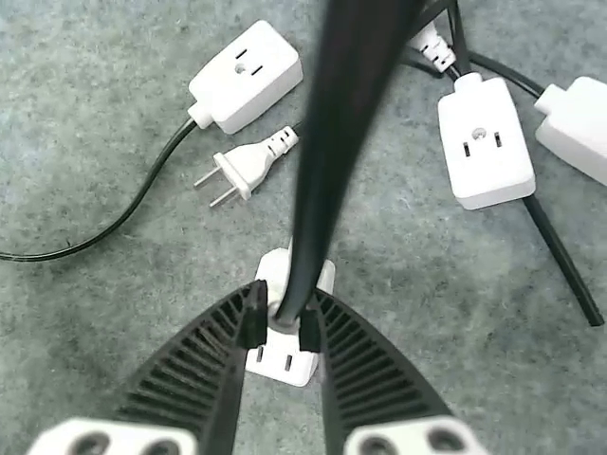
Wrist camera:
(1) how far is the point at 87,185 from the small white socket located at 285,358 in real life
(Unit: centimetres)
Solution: 13.4 cm
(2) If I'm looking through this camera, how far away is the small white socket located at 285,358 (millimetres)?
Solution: 173 mm
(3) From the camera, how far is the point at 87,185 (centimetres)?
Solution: 21.7 cm
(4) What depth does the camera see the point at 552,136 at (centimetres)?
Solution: 18.4 cm
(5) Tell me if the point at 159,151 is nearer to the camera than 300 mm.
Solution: yes
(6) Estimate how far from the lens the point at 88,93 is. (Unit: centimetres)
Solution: 23.0 cm
